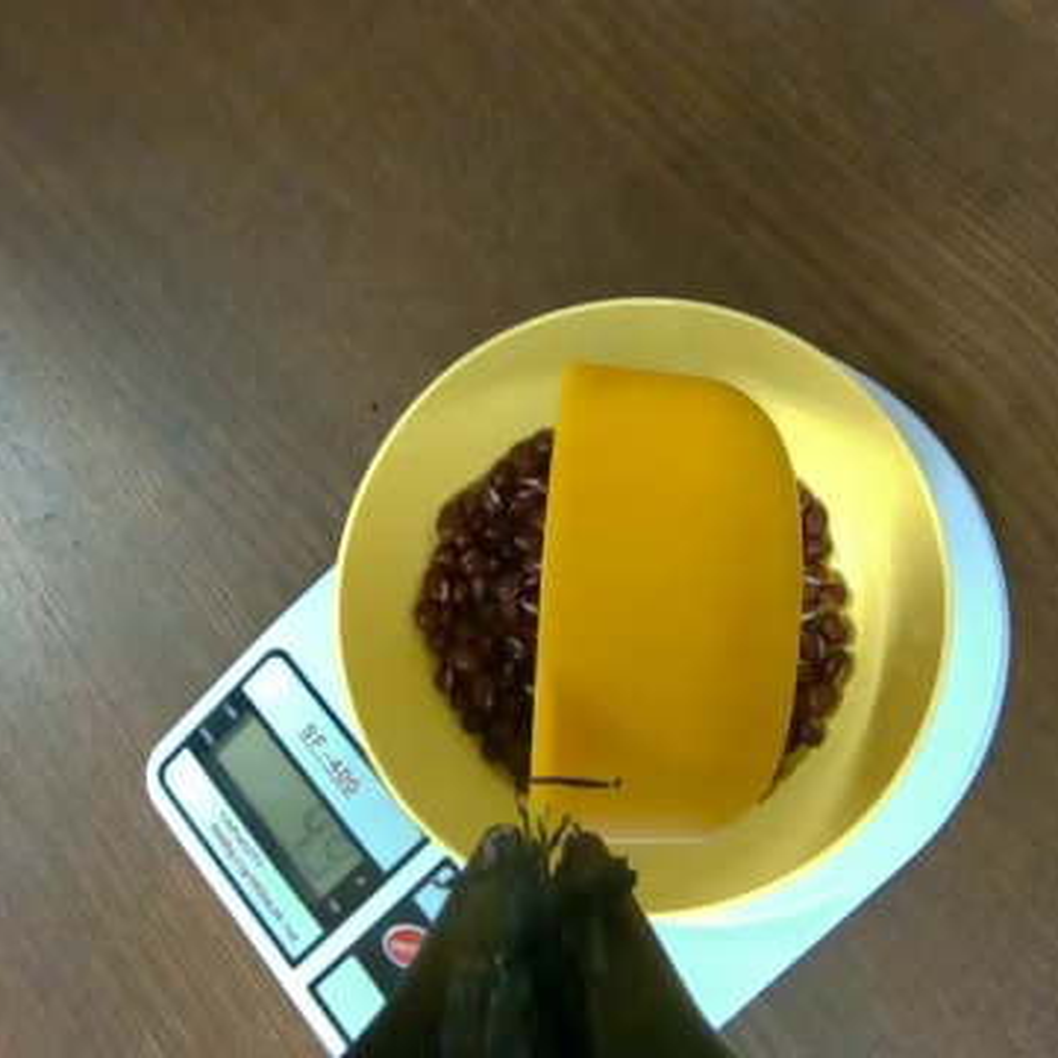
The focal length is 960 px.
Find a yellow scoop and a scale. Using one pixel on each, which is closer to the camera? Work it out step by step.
Yellow scoop: pixel (674, 539), depth: about 15.1 cm
Scale: pixel (321, 868), depth: about 25.5 cm
Comparison: 15.1 < 25.5
Answer: yellow scoop
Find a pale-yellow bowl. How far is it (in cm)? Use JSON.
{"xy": [486, 407], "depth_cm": 20.9}
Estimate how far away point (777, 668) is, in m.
0.147
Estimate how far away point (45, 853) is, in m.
0.292
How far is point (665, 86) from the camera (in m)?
0.292
